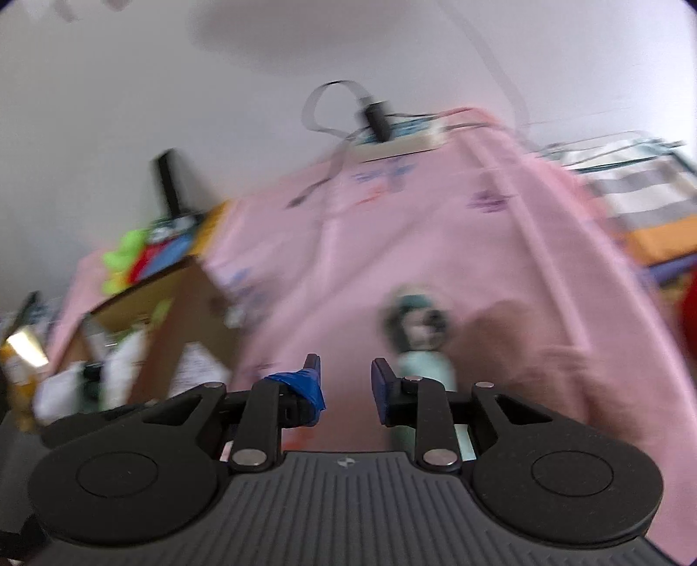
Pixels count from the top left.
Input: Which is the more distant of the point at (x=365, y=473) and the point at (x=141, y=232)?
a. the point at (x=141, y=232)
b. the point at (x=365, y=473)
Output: a
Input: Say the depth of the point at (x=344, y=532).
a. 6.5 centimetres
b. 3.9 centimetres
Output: b
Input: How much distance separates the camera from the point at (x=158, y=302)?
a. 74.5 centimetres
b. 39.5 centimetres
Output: b
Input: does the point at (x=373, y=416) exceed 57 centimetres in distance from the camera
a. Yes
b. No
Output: b
